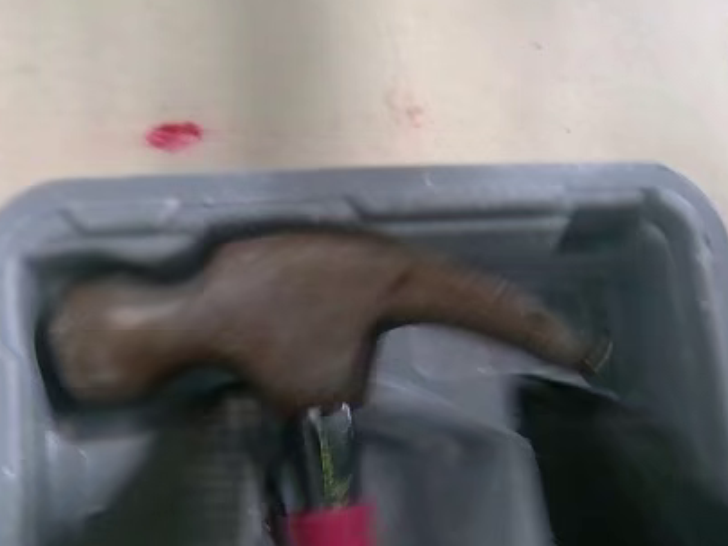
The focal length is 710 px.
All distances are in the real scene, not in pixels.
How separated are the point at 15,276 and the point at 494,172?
0.243ft

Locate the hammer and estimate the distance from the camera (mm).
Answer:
[285, 321], 102 mm

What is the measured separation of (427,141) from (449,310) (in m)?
0.052

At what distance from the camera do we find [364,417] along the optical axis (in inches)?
4.34

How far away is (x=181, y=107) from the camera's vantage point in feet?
0.424

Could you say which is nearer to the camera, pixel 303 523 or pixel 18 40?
pixel 303 523

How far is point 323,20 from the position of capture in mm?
139

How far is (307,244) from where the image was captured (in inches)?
4.04

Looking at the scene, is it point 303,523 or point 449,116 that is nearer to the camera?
point 303,523

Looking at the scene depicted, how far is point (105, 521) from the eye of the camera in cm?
6.8

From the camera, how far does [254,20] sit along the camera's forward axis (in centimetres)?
13.6

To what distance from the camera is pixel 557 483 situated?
83 millimetres

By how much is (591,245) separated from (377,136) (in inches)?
1.72

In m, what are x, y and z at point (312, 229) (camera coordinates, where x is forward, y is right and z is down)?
(0.105, -0.008, -0.006)

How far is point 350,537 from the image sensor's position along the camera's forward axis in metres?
0.100

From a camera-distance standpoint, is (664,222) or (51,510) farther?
(664,222)

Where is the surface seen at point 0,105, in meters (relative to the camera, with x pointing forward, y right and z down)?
(0.122, -0.063, -0.029)

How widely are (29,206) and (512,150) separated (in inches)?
3.44
